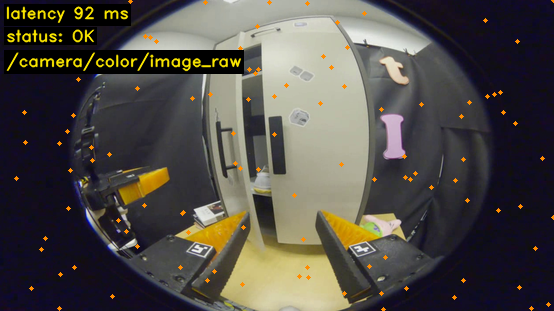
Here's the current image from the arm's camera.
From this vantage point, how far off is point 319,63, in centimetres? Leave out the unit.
26.3
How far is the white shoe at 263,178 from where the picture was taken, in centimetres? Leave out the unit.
43.4
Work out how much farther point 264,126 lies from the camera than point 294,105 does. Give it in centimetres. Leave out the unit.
38.8
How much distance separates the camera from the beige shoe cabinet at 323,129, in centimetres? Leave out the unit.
29.6
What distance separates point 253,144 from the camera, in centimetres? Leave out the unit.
71.2
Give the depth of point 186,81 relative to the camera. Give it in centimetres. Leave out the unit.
84.7
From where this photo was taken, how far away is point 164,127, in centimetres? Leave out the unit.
78.4
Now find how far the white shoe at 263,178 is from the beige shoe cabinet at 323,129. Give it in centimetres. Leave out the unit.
24.9
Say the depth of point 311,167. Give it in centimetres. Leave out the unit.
31.7
